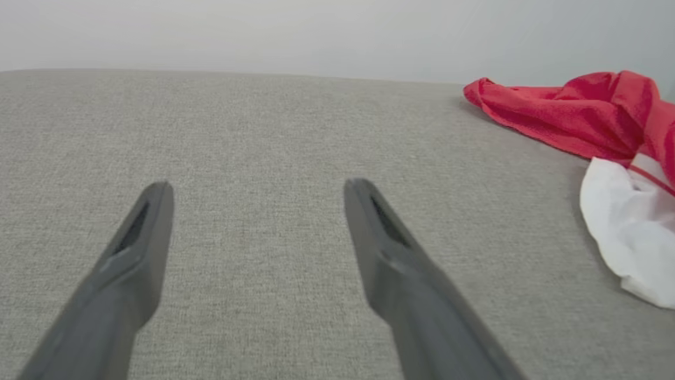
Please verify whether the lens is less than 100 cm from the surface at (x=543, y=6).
Yes.
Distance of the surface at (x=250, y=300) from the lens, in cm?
22.5 cm.
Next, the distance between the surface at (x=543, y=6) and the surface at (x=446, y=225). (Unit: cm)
46.7 cm.
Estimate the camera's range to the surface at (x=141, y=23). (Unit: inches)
19.2 in.
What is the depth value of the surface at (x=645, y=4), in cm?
64.4 cm.
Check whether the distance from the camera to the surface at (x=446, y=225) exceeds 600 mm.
No.
